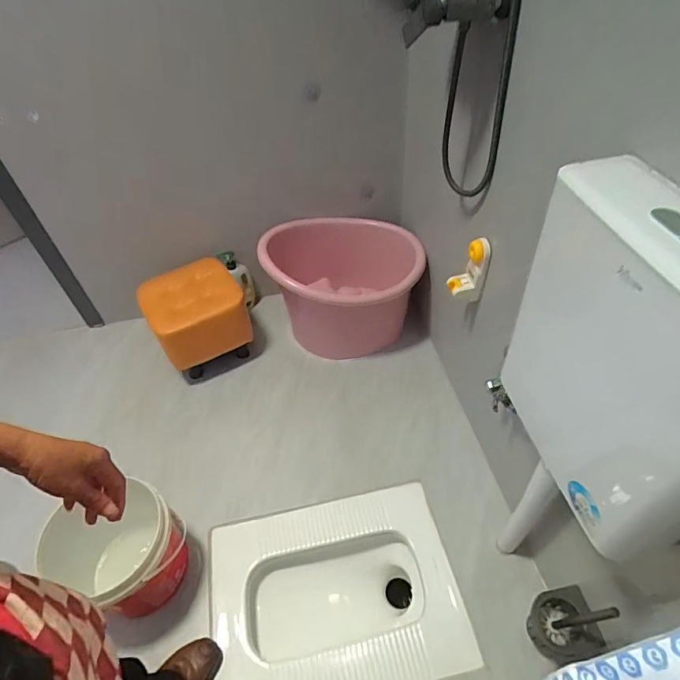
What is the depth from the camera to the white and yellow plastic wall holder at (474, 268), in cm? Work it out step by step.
Edge pixels: (482, 237), (461, 297)
Actual size across the line of sight ≈ 15.7 cm
Apparent size = √((482 − 461)² + (297 − 237)²) = 64 px
Focal length ≈ 450 px
Distance from the camera = focal length × actual size ÷ apparent size = 450 × 15.7 ÷ 64 = 110.4 cm
